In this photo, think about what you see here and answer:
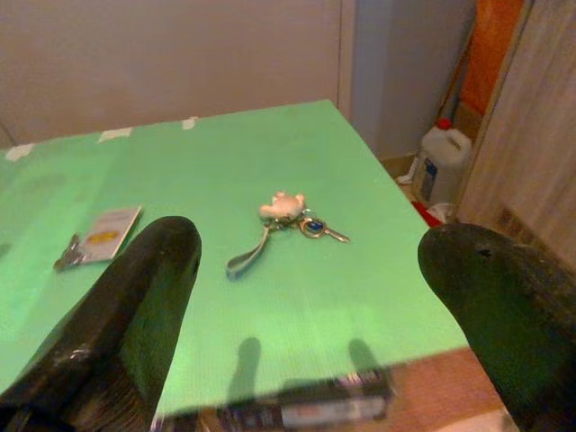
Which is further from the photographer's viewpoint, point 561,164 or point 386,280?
point 561,164

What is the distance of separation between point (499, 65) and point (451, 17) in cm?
19.2

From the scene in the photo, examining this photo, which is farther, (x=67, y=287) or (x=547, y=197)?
(x=547, y=197)

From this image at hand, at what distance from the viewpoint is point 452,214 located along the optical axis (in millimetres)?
967

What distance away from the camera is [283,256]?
335 mm

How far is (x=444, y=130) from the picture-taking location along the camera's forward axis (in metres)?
0.98

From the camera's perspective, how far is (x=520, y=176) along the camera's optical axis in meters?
0.74

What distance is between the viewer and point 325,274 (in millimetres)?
320

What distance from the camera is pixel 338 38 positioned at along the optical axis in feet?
3.00

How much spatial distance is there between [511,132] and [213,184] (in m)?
0.66

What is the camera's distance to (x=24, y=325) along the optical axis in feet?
0.96

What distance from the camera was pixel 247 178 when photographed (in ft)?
1.42

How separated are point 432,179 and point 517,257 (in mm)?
1006

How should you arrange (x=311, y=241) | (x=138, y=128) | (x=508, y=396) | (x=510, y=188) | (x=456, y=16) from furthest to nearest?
1. (x=456, y=16)
2. (x=510, y=188)
3. (x=138, y=128)
4. (x=311, y=241)
5. (x=508, y=396)

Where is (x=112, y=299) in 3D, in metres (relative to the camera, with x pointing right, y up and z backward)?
(-0.030, -0.015, -0.063)

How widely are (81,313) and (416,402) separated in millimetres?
840

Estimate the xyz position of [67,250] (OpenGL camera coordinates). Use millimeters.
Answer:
(-212, -36, -354)
